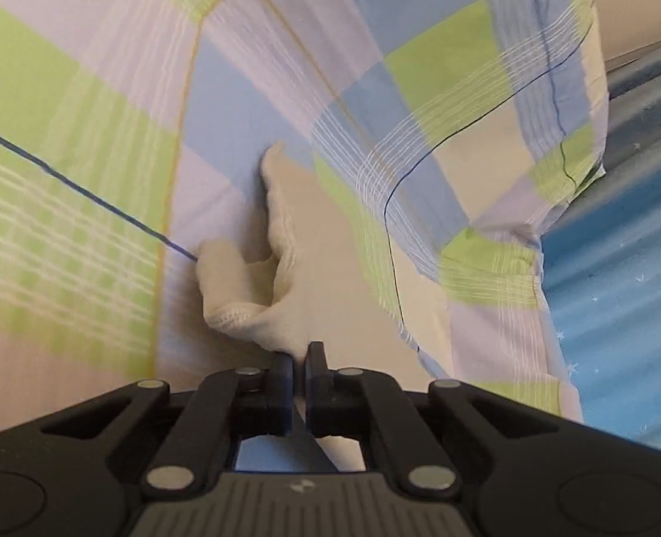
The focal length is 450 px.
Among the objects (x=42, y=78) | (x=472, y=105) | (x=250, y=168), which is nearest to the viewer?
(x=42, y=78)

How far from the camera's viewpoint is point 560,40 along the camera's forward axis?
512 mm

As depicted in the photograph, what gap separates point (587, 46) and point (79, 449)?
2.473ft

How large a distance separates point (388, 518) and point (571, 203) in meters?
0.933

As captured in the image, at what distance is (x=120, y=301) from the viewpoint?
17.6cm

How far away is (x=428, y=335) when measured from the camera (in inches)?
23.09

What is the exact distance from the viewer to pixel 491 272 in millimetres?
723

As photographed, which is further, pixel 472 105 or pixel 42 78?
pixel 472 105

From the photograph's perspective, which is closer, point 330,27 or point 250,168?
point 250,168

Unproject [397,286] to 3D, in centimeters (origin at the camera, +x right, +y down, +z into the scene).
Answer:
(8.3, 2.2, 54.9)

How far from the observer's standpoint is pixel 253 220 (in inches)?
11.82

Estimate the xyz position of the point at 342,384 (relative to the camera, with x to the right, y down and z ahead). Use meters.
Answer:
(0.003, 0.029, 0.109)

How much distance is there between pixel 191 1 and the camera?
317 millimetres

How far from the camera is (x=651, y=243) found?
2.519ft

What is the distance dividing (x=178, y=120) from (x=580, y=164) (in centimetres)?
74.2

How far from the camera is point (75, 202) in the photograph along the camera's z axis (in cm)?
17.0

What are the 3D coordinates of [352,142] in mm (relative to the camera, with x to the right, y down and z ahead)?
(27, -150, 523)

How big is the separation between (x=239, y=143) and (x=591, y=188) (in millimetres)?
799

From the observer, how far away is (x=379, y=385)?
0.335 feet

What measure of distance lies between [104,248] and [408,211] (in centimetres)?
52.0

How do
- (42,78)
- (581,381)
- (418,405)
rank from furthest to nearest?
1. (581,381)
2. (42,78)
3. (418,405)

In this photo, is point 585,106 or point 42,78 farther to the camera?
point 585,106

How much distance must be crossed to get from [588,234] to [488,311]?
0.377 metres
